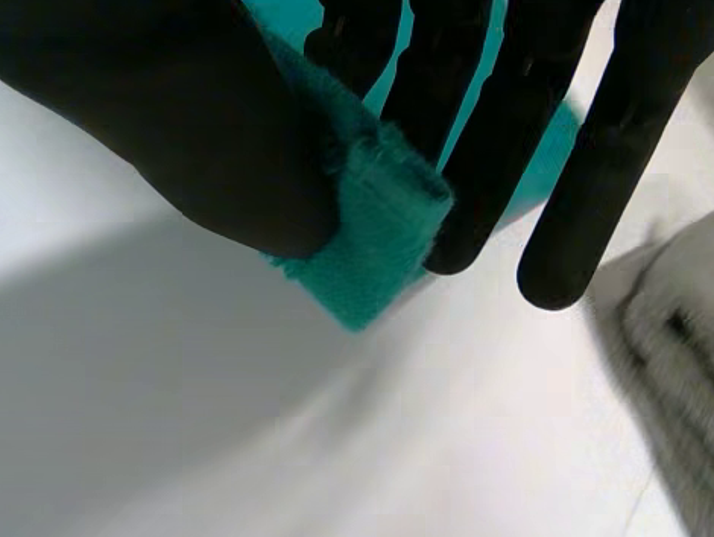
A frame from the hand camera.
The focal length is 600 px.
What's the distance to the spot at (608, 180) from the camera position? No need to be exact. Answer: I'd say 12 cm.
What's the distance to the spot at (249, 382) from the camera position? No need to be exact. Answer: I'd say 20 cm.
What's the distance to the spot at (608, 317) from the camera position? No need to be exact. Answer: I'd say 32 cm.
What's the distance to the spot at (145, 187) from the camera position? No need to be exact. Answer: I'd say 21 cm.
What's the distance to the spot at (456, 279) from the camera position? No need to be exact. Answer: I'd say 28 cm.
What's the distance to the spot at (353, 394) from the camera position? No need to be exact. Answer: I'd say 22 cm.
